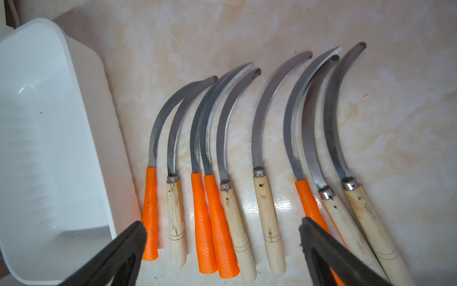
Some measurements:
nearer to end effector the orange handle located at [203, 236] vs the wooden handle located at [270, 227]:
the wooden handle
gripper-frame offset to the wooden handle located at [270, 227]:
64 mm to the right, 113 mm down, 84 mm forward
